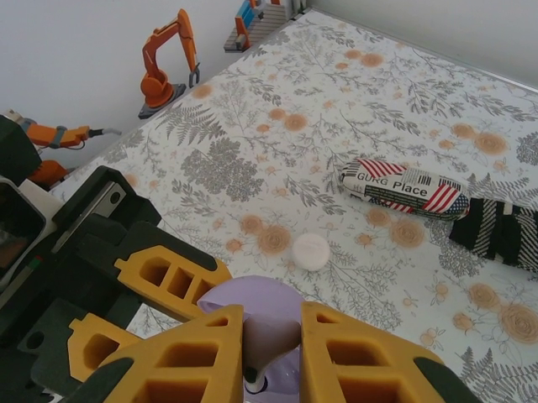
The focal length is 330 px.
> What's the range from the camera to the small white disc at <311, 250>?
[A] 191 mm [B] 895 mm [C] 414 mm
C
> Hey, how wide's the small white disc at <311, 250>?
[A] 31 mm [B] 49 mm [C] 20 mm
B
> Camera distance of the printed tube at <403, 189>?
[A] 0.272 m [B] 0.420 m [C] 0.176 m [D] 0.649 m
B
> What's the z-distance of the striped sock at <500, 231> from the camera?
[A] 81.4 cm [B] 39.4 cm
B
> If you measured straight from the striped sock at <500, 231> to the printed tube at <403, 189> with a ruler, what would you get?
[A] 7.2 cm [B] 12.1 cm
B
